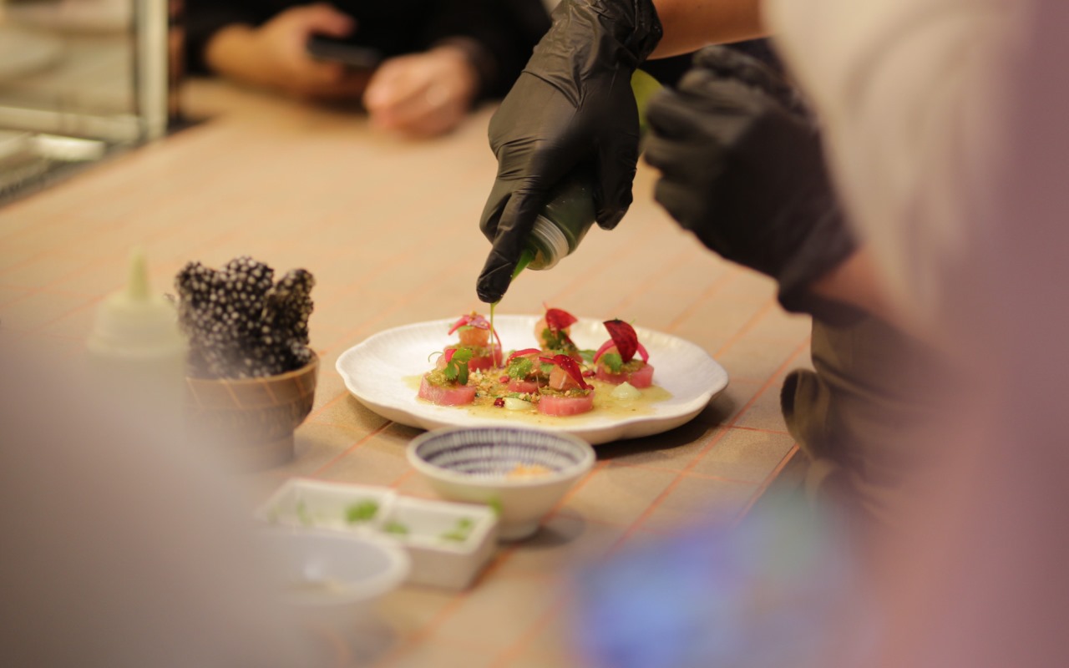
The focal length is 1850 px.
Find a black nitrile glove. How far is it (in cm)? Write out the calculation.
Pixel: (749, 175)
Opposite edges: (687, 73), (837, 319)
Size in the image = √((837 − 687)² + (319 − 73)²) = 288 px
Physical size ≈ 16.8 cm
Depth = focal length × physical size ÷ size in the image = 1850 × 16.8 ÷ 288 = 107.9 cm
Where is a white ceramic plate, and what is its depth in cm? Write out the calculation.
Pixel: (417, 341)
Opposite edges: (336, 366), (725, 386)
Size in the image = √((725 − 336)² + (386 − 366)²) = 390 px
Physical size ≈ 28.7 cm
Depth = focal length × physical size ÷ size in the image = 1850 × 28.7 ÷ 390 = 136.1 cm
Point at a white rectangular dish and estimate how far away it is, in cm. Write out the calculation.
Pixel: (397, 521)
Opposite edges: (273, 495), (493, 550)
Size in the image = √((493 − 273)² + (550 − 495)²) = 227 px
Physical size ≈ 12.6 cm
Depth = focal length × physical size ÷ size in the image = 1850 × 12.6 ÷ 227 = 102.7 cm
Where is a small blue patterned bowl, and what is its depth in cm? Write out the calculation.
Pixel: (503, 469)
Opposite edges: (408, 458), (581, 476)
Size in the image = √((581 − 408)² + (476 − 458)²) = 174 px
Physical size ≈ 10.4 cm
Depth = focal length × physical size ÷ size in the image = 1850 × 10.4 ÷ 174 = 110.6 cm
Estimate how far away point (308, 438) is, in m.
1.245
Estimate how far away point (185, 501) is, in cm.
100.5
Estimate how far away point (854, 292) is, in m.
1.054
